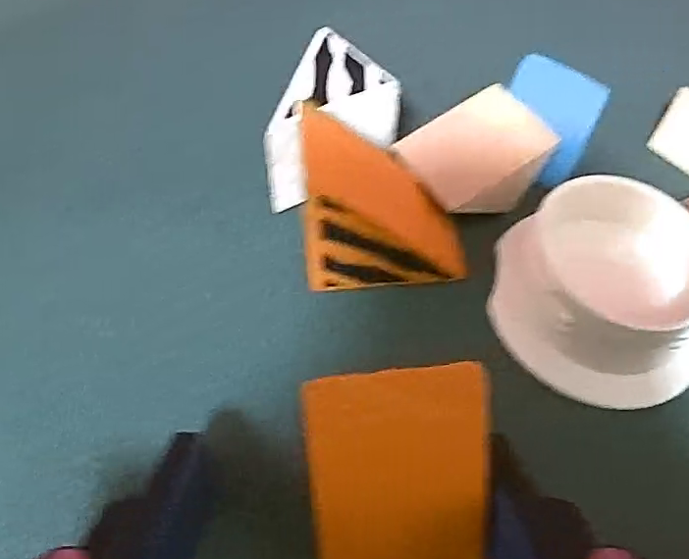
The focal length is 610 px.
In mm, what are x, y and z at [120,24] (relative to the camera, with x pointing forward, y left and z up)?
(252, 105, 120)

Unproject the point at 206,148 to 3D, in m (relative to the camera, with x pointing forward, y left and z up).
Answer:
(0.193, 0.045, 0.043)

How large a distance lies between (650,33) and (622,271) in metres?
0.186

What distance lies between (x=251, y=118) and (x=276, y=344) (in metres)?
0.092

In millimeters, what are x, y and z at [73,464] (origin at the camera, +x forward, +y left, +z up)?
(125, 63, -43)

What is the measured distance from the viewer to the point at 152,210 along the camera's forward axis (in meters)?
0.175

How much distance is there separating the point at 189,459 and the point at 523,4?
0.255 meters

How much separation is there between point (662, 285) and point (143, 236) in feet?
0.462

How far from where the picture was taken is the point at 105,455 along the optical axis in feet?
0.416

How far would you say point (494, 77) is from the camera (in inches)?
8.65

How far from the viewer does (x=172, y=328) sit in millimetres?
149

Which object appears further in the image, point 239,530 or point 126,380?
point 126,380

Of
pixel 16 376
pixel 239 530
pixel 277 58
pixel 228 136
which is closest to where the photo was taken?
pixel 239 530

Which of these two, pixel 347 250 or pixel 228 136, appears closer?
pixel 347 250

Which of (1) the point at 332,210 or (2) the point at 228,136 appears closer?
(1) the point at 332,210

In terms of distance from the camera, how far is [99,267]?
0.162 metres

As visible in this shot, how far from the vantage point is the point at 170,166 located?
0.614 ft

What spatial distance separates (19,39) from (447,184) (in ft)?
0.750

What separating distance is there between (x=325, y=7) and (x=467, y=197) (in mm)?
146

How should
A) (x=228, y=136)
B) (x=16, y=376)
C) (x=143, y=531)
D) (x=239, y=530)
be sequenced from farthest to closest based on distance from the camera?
(x=228, y=136), (x=16, y=376), (x=239, y=530), (x=143, y=531)

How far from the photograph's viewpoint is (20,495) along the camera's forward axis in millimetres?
119

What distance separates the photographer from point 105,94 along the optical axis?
0.216 metres

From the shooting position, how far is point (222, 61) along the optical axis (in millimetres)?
227
